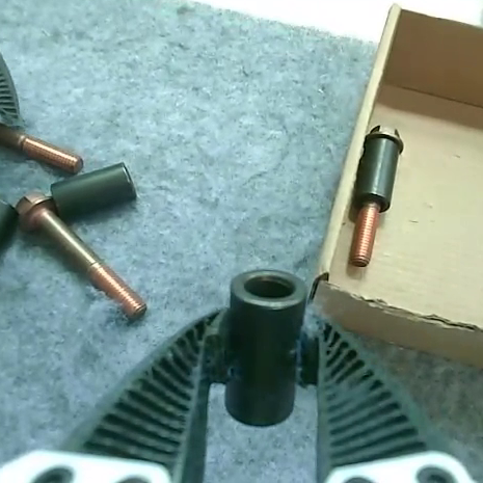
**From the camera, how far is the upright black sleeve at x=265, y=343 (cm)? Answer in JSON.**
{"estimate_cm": 11.4}

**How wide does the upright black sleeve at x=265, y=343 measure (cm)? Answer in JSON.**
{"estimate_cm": 1.9}

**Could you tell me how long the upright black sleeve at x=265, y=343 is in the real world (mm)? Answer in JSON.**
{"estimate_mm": 40}

